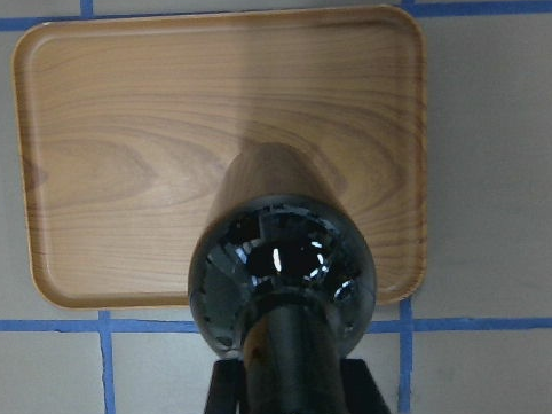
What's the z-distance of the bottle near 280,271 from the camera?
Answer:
0.180 m
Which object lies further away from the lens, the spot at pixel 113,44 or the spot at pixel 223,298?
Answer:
The spot at pixel 113,44
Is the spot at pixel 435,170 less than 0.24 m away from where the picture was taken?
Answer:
No
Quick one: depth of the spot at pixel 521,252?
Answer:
0.421 m
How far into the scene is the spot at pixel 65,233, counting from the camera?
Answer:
0.413 m
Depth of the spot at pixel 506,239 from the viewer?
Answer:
0.419 m
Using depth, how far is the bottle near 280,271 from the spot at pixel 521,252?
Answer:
0.306 m
